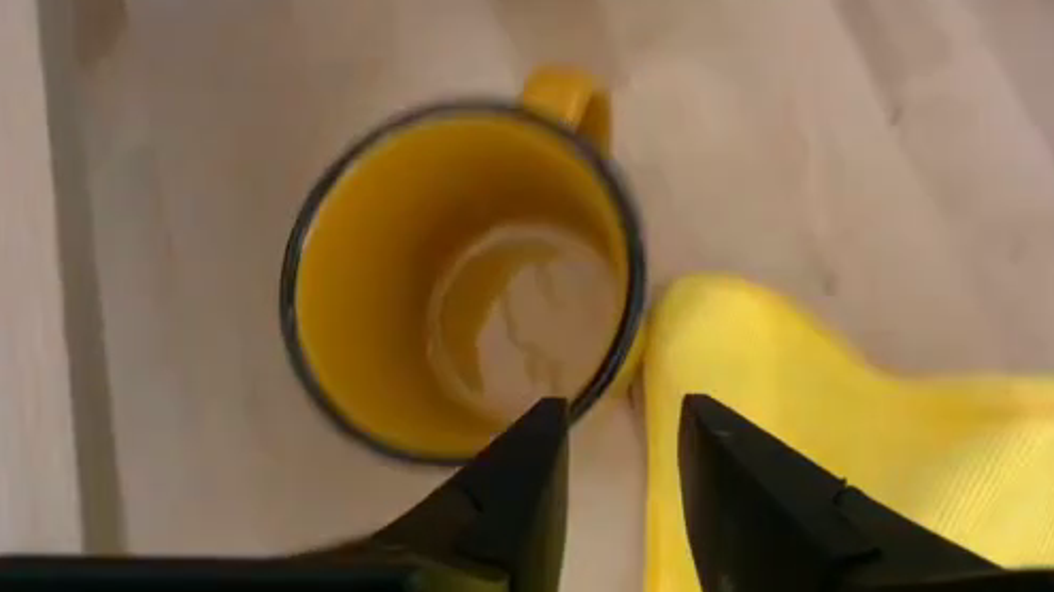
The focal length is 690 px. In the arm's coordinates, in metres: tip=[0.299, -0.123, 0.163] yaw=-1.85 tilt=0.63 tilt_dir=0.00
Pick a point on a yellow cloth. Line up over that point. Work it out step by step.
Yellow cloth: at (899, 478)
Going straight down, the gripper lands at: (677, 465)
Gap right in the image ~ 0.073 m
Gap up in the image ~ -0.006 m
Image right, in the arm's axes = (cos(yaw), sin(yaw)) = (cos(-1.85), sin(-1.85)) = (-0.276, -0.961)
Image up, in the arm's axes = (-sin(yaw), cos(yaw)) = (0.961, -0.276)
Move = gap right * image right + gap up * image up = 0.073 * (-0.276, -0.961) + (-0.006) * (0.961, -0.276) = (-0.026, -0.068) m
Target = tip + move = (0.299, -0.123) + (-0.026, -0.068) = (0.273, -0.191) m
Distance to move = sqrt((-0.026)**2 + (-0.068)**2) = 0.073 m
Lined up to begin with (within 0.02 m)? 0.073 >= 0.02, so no
